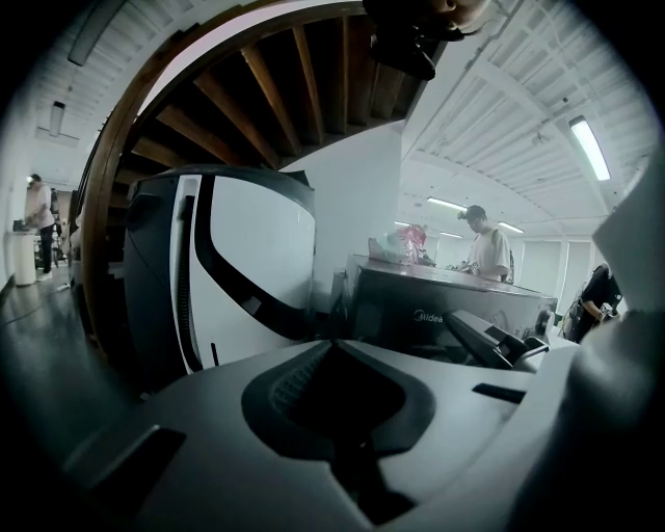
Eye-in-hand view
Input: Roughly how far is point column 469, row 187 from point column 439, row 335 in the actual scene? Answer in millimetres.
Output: 3876mm
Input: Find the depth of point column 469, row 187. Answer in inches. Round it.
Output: 96in
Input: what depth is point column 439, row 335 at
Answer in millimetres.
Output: 190mm
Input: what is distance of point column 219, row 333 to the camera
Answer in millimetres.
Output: 344mm
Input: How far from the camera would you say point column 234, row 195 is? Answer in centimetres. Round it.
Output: 34cm
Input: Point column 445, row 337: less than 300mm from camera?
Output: yes
